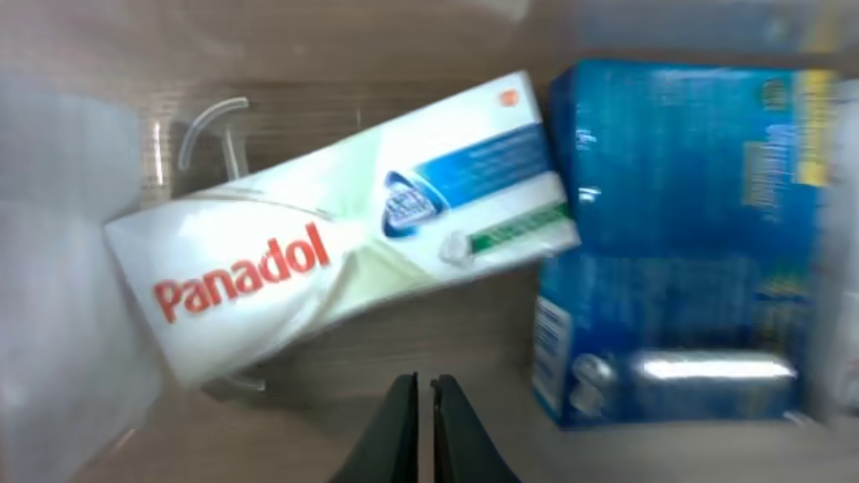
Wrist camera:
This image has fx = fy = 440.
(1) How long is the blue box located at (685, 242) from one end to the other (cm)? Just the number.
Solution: 10.8
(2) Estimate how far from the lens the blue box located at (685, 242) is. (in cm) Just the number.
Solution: 12.9
